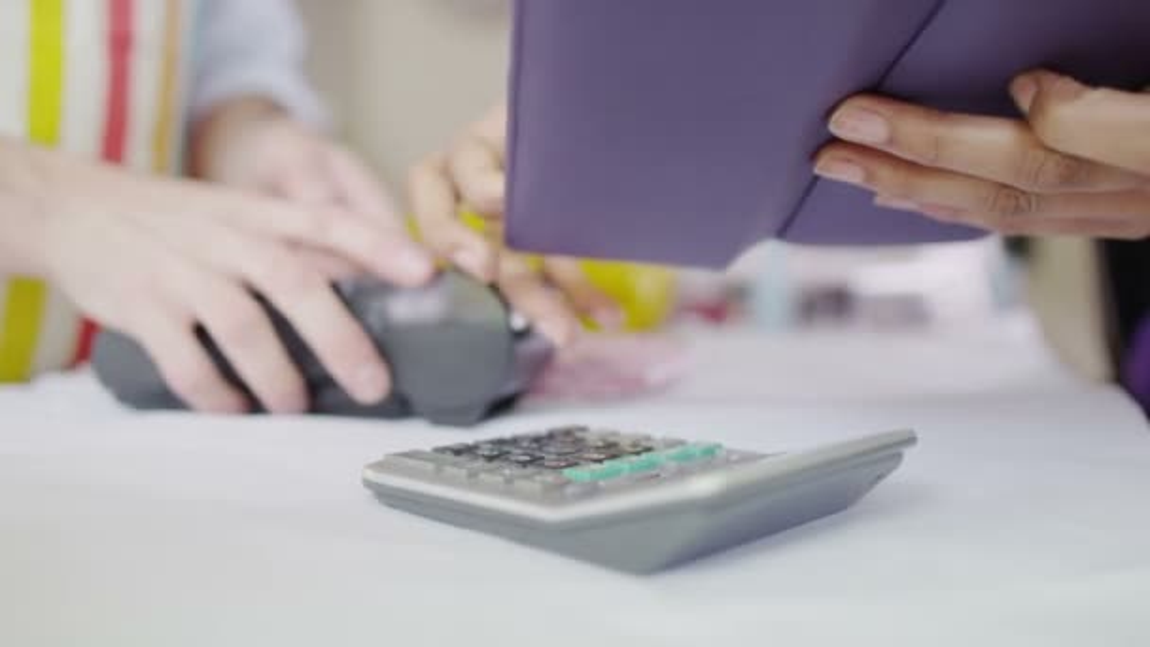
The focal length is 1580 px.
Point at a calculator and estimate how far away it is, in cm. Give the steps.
Position in the image: (632, 490)
Edge pixels: (371, 490), (901, 460)
Span in pixels = sqrt((901 - 371)^2 + (490 - 460)^2) = 531 px
Actual span ≈ 13.5 cm
Distance = focal length * actual span / span in pixels = 1580 * 13.5 / 531 = 40.2 cm
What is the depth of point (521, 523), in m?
0.398
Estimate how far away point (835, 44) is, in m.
0.460
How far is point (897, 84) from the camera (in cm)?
49.0
